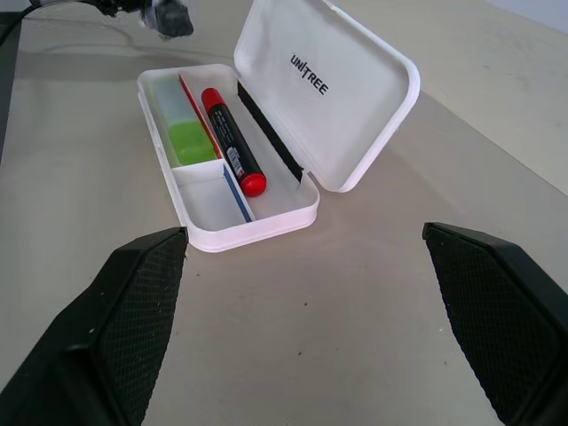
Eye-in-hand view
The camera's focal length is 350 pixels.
- range to the lid at (x=334, y=89): 219 mm
- the red marker at (x=251, y=177) measured width: 17 mm
- depth of the pale green marker at (x=190, y=141): 242 mm
